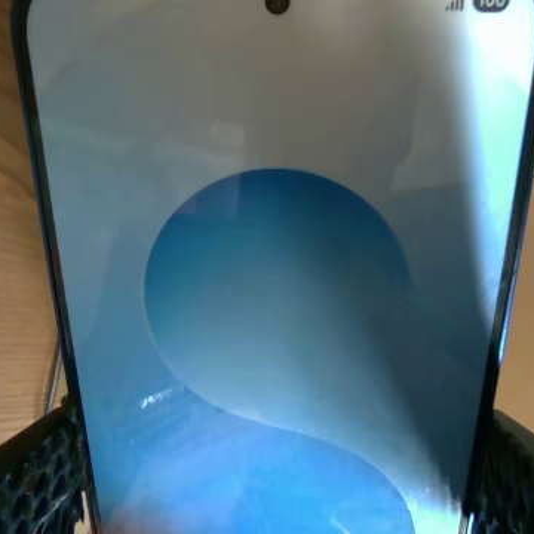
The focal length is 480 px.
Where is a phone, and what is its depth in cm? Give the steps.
Pixel: (284, 141)
Opposite edges: (51, 267), (515, 267)
Size in the image = 515 - 51 = 464 px
Actual size ~ 7.5 cm
Depth = focal length * actual size / size in the image = 480 * 7.5 / 464 = 7.8 cm
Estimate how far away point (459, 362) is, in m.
0.081
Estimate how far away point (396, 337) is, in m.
0.080
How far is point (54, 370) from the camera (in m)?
0.341
